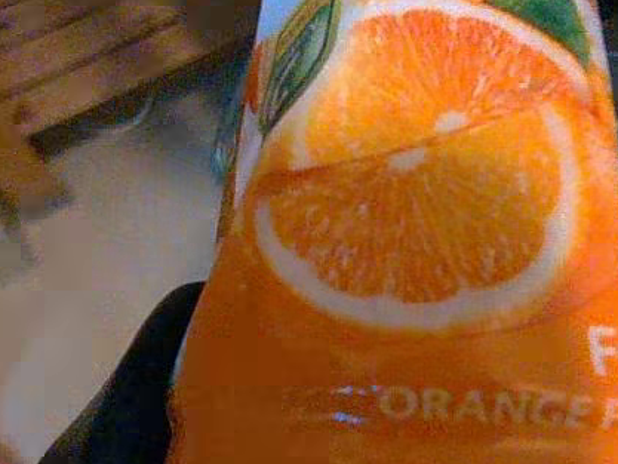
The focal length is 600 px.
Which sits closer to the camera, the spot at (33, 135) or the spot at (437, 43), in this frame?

The spot at (437, 43).

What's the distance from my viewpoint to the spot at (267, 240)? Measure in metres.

0.062 meters.

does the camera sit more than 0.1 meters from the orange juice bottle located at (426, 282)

No.

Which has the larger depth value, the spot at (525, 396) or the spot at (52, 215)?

The spot at (52, 215).

